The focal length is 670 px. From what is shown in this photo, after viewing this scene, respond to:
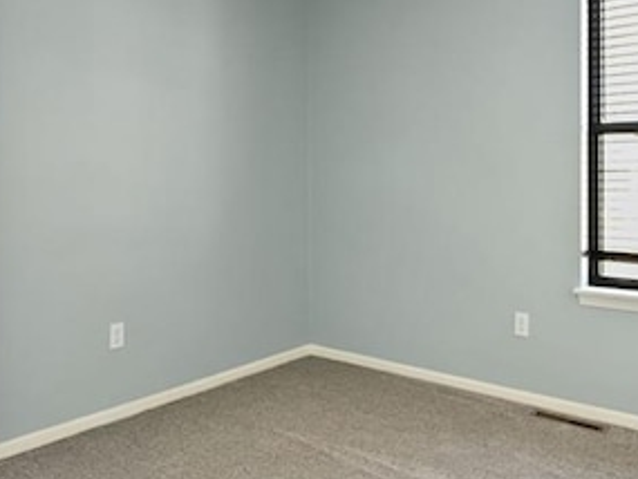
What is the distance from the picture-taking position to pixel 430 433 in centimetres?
323

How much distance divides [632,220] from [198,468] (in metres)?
2.30

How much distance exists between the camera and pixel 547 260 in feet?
11.4

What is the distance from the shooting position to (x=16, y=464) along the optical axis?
2.97 metres

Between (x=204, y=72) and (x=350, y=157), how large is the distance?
3.53ft

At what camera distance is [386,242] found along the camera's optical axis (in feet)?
13.6

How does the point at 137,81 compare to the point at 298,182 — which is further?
the point at 298,182

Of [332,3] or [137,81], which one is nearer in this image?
[137,81]

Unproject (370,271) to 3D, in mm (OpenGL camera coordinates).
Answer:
(330, -191, -4240)

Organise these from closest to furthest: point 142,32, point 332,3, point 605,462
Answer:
1. point 605,462
2. point 142,32
3. point 332,3

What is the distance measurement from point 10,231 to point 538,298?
8.47ft

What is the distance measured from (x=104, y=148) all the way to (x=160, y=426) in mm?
1377

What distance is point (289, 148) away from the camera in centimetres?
436

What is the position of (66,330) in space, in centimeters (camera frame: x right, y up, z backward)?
(-118, -41, -324)

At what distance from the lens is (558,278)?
3.43m

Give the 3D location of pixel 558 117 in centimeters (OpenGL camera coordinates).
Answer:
(123, 63, -334)

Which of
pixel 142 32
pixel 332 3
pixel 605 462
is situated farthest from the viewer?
pixel 332 3

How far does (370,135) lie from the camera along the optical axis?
13.6 ft

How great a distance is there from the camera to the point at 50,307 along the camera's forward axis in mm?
3167

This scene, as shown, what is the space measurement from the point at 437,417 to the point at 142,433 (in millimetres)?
1431

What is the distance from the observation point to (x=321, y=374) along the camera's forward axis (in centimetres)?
413

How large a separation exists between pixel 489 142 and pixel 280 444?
189 centimetres
